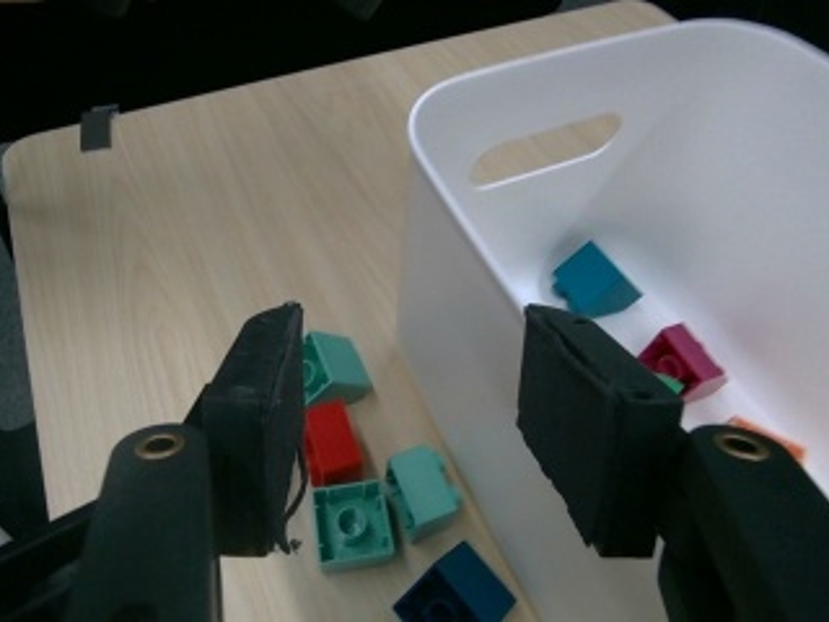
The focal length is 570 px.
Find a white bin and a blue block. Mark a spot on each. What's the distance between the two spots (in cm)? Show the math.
White bin: pixel (742, 198), depth ≈ 26.9 cm
Blue block: pixel (597, 291), depth ≈ 30.6 cm
Gap in the image plane ≈ 7.1 cm
Depth gap = 30.6 − 26.9 = 3.7 cm
Distance = √(gap in the image plane² + depth gap²) = √(7.1² + 3.7²) = 8.0 cm
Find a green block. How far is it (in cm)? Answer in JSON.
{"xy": [335, 379], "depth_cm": 26.8}
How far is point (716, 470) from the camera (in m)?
0.06
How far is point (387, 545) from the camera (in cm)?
23.6
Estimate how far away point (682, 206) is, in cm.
29.5
